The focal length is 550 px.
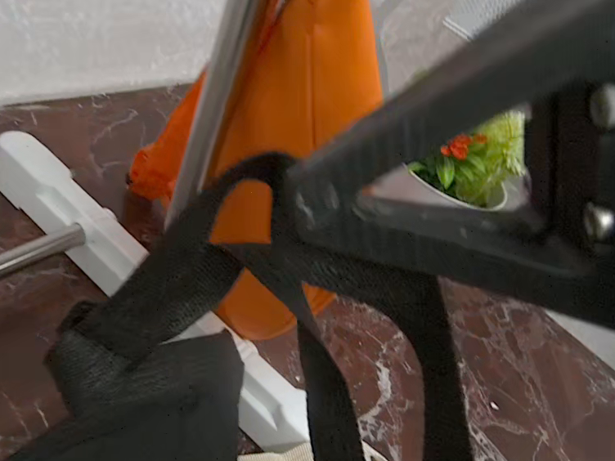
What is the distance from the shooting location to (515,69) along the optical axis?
0.106m

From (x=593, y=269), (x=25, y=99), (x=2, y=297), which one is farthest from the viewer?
(x=25, y=99)

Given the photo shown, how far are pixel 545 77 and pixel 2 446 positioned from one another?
343mm

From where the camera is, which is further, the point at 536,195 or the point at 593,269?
the point at 536,195

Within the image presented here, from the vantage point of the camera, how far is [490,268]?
0.121 meters

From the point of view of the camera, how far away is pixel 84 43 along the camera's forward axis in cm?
64.2

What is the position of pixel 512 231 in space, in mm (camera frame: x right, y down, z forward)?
(47, 1, 131)

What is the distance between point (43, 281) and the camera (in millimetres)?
417

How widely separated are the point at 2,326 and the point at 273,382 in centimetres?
19.7

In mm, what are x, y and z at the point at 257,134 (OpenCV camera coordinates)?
(-30, -50, 322)

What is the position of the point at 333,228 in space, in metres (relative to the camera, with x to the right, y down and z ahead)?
(0.005, 0.000, 0.126)

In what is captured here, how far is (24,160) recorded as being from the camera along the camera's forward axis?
44.2 centimetres

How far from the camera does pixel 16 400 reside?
33.7 cm

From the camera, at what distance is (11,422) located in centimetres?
32.5

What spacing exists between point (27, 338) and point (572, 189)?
369 mm

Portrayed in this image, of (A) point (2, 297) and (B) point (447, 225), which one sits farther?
(A) point (2, 297)

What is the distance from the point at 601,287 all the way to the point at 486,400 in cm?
43.7

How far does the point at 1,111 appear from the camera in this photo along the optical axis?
550mm

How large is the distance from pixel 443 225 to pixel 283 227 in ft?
0.123

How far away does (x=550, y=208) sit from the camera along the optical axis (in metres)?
0.129

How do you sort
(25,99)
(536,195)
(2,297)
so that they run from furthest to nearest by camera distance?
(25,99)
(2,297)
(536,195)

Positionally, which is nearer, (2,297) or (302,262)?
(302,262)

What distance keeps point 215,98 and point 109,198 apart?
240 mm
